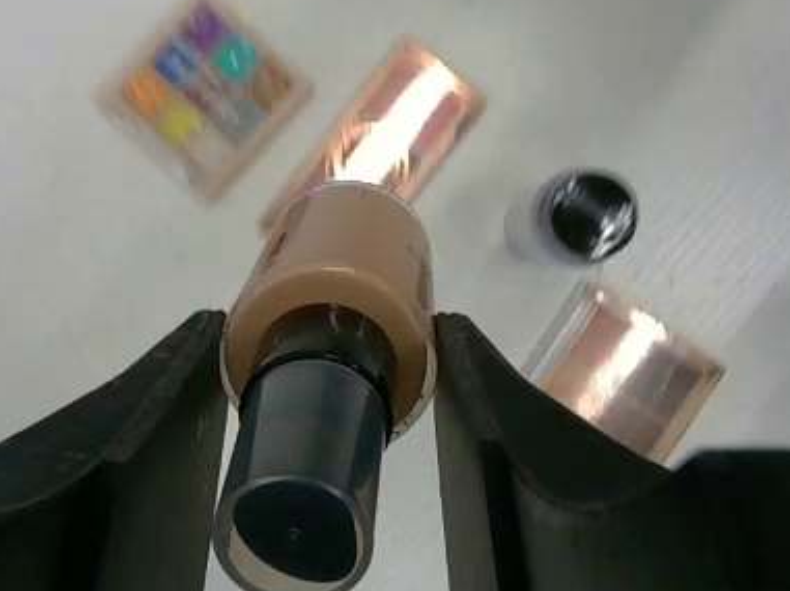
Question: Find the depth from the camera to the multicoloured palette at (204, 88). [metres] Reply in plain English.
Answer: The multicoloured palette at (204, 88) sits 0.362 m from the camera.

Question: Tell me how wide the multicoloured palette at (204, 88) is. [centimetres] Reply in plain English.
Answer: The multicoloured palette at (204, 88) measures 7.0 cm across.

